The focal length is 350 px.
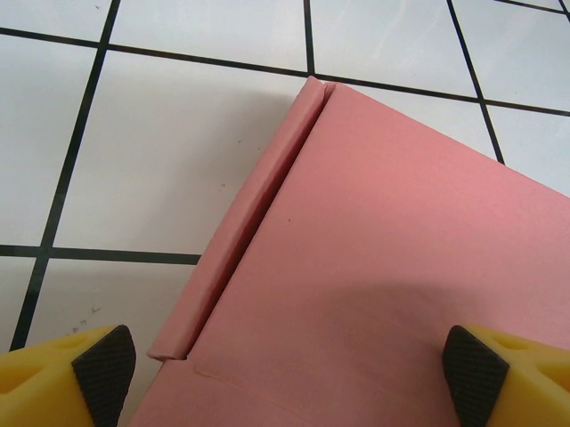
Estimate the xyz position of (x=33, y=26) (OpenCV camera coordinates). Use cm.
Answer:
(-11.4, -8.6, 15.9)

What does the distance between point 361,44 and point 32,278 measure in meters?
0.192

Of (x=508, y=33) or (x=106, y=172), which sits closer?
(x=106, y=172)

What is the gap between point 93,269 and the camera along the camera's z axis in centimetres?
12.1

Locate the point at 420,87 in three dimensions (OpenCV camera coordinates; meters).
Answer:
(0.075, -0.070, 0.192)

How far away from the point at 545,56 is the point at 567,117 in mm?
51

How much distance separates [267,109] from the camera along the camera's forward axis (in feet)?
0.541

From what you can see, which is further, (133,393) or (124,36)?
(124,36)

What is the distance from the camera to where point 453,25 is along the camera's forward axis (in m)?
0.222

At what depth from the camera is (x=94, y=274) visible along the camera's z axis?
121 millimetres

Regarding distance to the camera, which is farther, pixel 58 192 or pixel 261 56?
pixel 261 56

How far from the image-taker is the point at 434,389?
0.092 metres

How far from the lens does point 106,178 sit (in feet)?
0.446

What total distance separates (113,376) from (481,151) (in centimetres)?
18.8

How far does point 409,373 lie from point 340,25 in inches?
7.31

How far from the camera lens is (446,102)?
0.191 m

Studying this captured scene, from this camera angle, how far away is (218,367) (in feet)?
0.265

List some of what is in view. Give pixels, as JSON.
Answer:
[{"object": "box", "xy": [401, 241]}]
